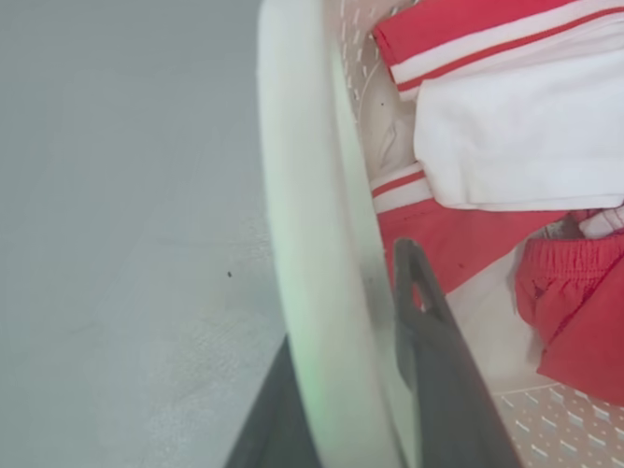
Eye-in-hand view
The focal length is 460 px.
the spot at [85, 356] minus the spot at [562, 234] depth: 7.6 cm.
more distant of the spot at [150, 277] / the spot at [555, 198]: The spot at [150, 277].
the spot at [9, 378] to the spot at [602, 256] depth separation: 10.7 cm.
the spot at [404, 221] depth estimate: 22.1 cm.
